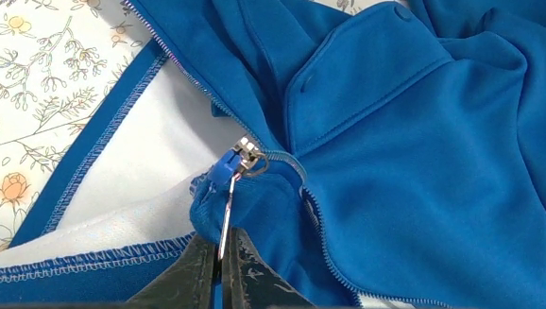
Need depth of the point at (497, 222) from the camera. Tell me briefly.
It's 329 mm away.
How far does the point at (414, 128) lie from the point of view of this shot? Tell me briefly.
The camera is 319 mm from the point at (414, 128).
Of the two, the point at (236, 162) and the point at (373, 108), which is closest to the camera? Tell me briefly.
The point at (236, 162) is nearer.
If I'm looking through this camera, how far away is the point at (470, 305)? Tell me briefly.
Around 293 mm.
Give the 3D distance separating the point at (213, 149) and the point at (236, 162). Tell me briefly.
Close to 188 mm.
Depth estimate for the point at (213, 149), please. Tell me briefly.
Somewhere near 302 mm.
